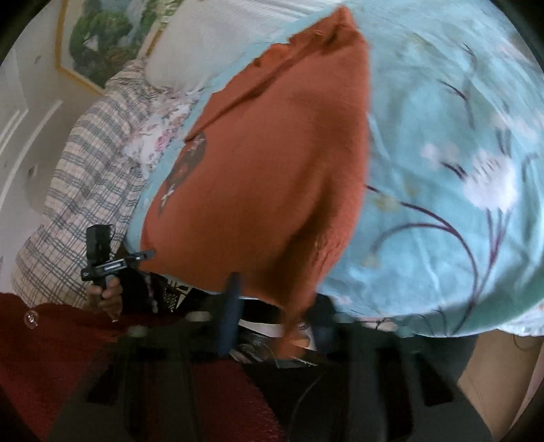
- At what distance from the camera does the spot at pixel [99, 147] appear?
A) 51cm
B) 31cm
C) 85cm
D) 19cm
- A) 51cm
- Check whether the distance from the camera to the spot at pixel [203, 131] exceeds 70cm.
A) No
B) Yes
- A) No
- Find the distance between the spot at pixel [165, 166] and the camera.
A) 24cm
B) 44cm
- B) 44cm
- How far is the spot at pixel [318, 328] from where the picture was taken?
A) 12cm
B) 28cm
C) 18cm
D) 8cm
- D) 8cm
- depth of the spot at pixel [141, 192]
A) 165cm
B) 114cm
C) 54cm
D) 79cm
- C) 54cm
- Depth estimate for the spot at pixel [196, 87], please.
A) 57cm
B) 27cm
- A) 57cm
